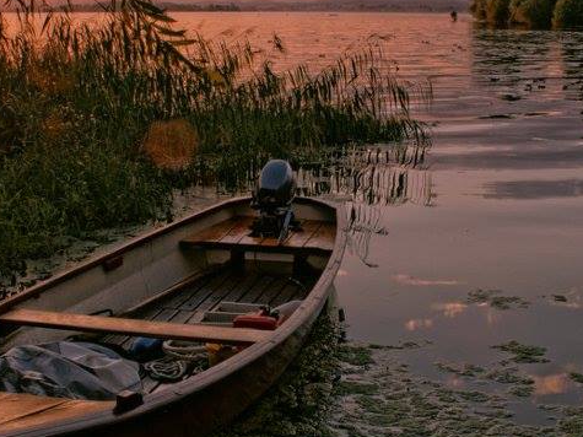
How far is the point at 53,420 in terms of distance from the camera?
14.3 feet

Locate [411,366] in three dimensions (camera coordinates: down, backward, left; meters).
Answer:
(1.14, -7.18, -0.93)

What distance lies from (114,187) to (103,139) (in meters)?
2.09

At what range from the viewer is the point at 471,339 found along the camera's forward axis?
777 centimetres

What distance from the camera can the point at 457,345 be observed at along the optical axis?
7625 millimetres

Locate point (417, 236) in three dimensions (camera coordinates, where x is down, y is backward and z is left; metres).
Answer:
(0.22, -11.41, -1.54)

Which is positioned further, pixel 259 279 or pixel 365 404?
pixel 259 279

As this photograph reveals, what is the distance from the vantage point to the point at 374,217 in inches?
488

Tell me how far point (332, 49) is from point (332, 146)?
26.2 metres

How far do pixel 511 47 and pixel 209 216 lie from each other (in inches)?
1636

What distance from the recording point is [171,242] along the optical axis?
847 cm

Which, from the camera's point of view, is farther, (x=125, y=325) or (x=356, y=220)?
(x=356, y=220)

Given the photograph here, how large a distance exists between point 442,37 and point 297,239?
5427 centimetres

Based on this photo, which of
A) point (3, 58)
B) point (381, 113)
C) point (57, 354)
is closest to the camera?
point (57, 354)

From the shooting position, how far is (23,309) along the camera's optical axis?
6.18 m

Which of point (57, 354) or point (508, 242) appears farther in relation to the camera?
point (508, 242)

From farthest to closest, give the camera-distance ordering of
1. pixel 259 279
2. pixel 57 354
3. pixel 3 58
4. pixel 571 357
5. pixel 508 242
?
pixel 3 58 → pixel 508 242 → pixel 259 279 → pixel 571 357 → pixel 57 354

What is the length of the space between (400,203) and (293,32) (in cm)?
5756

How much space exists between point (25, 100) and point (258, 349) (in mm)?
8696

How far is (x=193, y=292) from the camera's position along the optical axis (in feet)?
27.1

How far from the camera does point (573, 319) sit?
8.26 meters

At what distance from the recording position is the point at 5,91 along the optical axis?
13.2 m

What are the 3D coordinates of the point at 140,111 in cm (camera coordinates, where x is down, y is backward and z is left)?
(-163, -1440, 229)
